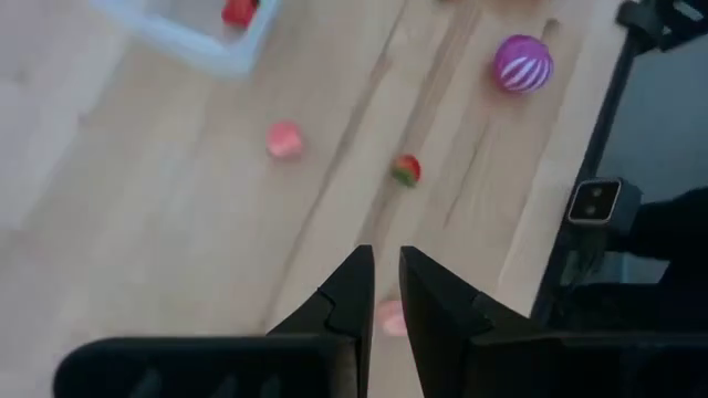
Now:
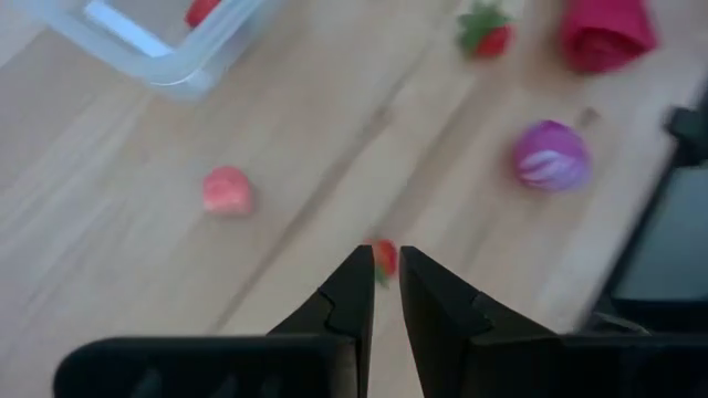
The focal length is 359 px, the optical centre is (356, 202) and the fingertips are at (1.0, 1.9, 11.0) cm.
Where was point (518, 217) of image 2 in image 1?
[505, 121]
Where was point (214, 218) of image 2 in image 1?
[276, 163]
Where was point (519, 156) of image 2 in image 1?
[498, 69]
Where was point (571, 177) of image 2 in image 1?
[543, 78]
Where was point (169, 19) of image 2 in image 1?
[210, 17]
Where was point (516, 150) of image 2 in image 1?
[495, 65]
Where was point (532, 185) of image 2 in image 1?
[513, 90]
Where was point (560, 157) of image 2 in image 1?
[529, 61]
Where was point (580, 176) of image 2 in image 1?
[550, 76]
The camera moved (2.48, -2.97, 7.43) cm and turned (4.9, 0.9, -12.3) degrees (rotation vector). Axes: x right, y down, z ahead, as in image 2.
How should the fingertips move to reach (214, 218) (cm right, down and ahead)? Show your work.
In image 1: (276, 163)
Lens distortion: small
Corrected for the turn = (276, 163) rotated by (-4.9, -0.9, 12.3) degrees = (278, 177)
Parallax in x = 278 - 214 = 64 px
Pixels from centre = 278 - 356 = -78 px
Depth = (focal length · move right - pixels from centre · move ahead) / parallax = (359 · 2.48 - (-78) · 7.43) / 64 = (890.32 - (-579.54)) / 64 = 1469.86 / 64 = 23.0 cm
Right of the camera = (x - centre x) · depth / focal length = (214 - 356) · 23.0 / 359 = -9.1 cm
Down from the camera = (y - centre y) · depth / focal length = (218 - 202) · 23.0 / 359 = 1.0 cm
From the fingertips = (right, down, depth) - fingertips = (-9.1, 1.0, 23.0) - (1.0, 1.9, 11.0) = (-10.1, -0.9, 12.0) cm
Would the fingertips close on that exact spot? no
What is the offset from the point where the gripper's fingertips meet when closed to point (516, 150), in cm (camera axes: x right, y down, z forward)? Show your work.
In image 1: (495, 65)
Lens distortion: small
Corrected for the turn = (495, 65) rotated by (-4.9, -0.9, 12.3) degrees = (507, 130)
Parallax in y = 130 - 150 = -20 px
Pixels from centre = 130 - 202 = -72 px
Depth = (focal length · move down - pixels from centre · move ahead) / parallax = (359 · (-2.97) - (-72) · 7.43) / (-20) = (-1066.23 - (-534.96)) / (-20) = -531.27 / (-20) = 26.6 cm
Right of the camera = (x - centre x) · depth / focal length = (516 - 356) · 26.6 / 359 = 11.9 cm
Down from the camera = (y - centre y) · depth / focal length = (150 - 202) · 26.6 / 359 = -3.9 cm
From the fingertips = (right, down, depth) - fingertips = (11.9, -3.9, 26.6) - (1.0, 1.9, 11.0) = (10.9, -5.8, 15.6) cm
Would the fingertips close on that exact spot? no
